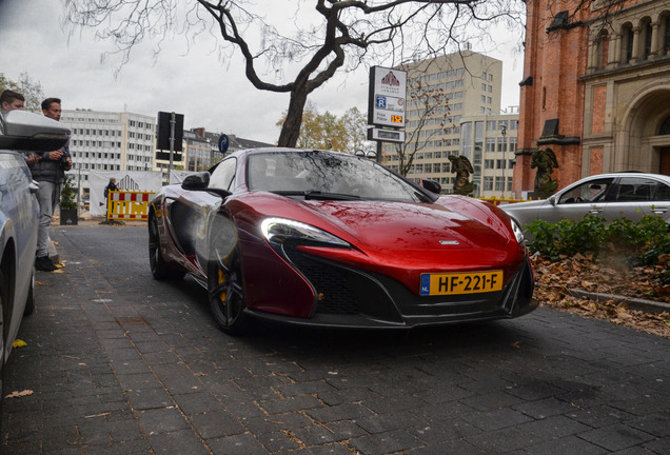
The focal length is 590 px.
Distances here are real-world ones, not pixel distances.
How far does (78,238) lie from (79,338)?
8.96 metres

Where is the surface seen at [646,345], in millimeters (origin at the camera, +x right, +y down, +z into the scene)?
(2213, 842, 4184)

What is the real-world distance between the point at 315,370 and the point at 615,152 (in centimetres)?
2777

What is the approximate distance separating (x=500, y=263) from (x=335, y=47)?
45.5 ft

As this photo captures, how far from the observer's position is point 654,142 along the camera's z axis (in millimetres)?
26703

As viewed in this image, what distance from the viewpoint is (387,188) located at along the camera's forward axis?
468cm

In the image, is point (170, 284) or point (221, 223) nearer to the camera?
point (221, 223)

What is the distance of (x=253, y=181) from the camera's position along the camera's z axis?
439 cm

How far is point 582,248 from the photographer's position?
7.09 meters

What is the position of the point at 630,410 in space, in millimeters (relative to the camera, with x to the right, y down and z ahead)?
(1422, 879, 2832)

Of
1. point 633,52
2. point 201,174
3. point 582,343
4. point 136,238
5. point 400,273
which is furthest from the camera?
point 633,52

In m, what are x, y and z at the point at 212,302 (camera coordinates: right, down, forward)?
(-0.90, 0.55, 4.33)

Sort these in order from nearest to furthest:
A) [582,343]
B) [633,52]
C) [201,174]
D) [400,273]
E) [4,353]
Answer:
[4,353]
[400,273]
[582,343]
[201,174]
[633,52]

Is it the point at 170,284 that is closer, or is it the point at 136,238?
the point at 170,284

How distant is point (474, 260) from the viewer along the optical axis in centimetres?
352

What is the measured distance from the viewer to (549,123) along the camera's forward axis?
29969mm

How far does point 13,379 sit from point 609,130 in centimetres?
2906

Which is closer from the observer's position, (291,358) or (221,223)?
(291,358)

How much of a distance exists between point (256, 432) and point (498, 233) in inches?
86.5

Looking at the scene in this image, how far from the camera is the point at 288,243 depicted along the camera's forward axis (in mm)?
3443

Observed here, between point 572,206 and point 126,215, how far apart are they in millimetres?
15158

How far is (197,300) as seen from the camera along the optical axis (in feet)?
17.6

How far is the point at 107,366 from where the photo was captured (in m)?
3.32
